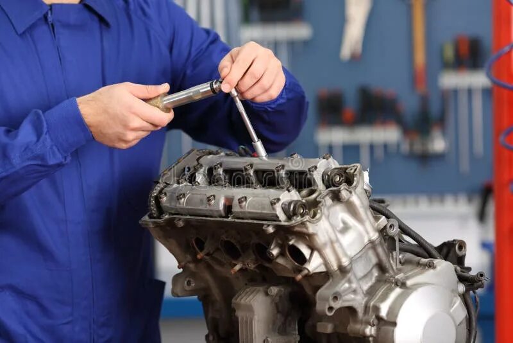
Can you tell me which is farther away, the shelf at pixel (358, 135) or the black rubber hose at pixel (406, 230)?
The shelf.
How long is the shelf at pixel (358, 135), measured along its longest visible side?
About 0.26 m.
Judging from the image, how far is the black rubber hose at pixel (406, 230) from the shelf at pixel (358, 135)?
About 1.71 m.
